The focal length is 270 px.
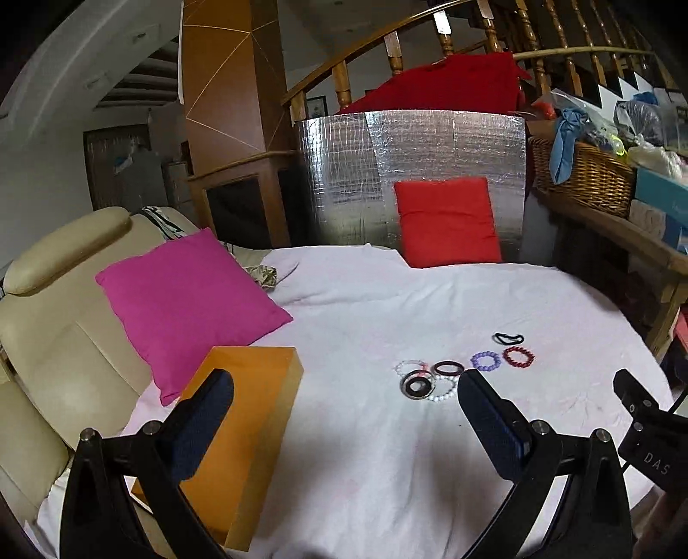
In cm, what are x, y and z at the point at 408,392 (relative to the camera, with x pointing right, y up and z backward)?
(11.2, -16.9, -42.7)

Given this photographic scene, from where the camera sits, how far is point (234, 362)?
0.53 m

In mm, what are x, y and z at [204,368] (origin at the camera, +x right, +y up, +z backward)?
(-281, -147, -466)

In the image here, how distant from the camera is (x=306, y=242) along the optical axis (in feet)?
4.04

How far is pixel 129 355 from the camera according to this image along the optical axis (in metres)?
0.46

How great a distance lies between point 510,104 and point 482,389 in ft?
4.09

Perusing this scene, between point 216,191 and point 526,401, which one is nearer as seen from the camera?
point 526,401

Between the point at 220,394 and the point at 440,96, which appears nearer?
the point at 220,394

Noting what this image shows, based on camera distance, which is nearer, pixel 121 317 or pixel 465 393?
pixel 465 393

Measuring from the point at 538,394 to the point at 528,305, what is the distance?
309 mm

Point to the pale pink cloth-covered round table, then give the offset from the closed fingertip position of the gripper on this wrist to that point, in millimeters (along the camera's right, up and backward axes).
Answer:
(387, 473), offset (61, -210, -170)

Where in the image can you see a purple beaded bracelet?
(486,360)

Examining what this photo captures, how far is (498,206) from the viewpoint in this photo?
0.98 meters

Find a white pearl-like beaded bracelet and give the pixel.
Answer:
(443,392)

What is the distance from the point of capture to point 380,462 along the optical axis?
0.32m

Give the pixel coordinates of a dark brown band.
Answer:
(448, 368)

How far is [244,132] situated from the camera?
0.83 metres

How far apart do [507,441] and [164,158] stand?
5.88m

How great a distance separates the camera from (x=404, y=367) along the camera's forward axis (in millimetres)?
480

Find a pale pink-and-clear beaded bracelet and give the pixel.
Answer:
(409, 367)

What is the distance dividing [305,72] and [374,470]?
5030 millimetres

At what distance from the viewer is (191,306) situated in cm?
52.2

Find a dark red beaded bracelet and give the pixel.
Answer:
[518,357]
